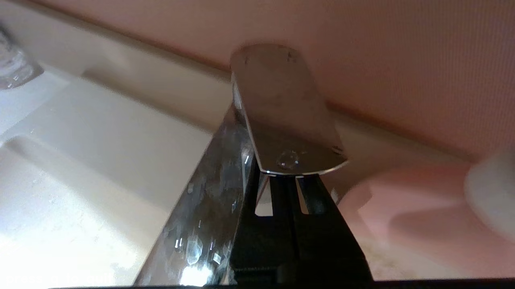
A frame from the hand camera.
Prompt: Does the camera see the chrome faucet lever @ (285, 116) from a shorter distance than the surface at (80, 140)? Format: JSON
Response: {"estimate": true}

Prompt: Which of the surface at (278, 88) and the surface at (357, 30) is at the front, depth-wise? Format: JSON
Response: {"estimate": "surface at (278, 88)"}

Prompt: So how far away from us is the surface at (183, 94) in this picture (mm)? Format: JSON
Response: {"estimate_mm": 285}

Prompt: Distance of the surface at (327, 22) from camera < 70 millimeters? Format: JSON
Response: {"estimate": false}

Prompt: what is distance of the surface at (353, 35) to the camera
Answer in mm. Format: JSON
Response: {"estimate_mm": 158}

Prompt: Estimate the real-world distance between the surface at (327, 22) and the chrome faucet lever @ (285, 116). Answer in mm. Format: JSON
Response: {"estimate_mm": 82}

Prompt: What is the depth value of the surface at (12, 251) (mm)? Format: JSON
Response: {"estimate_mm": 308}

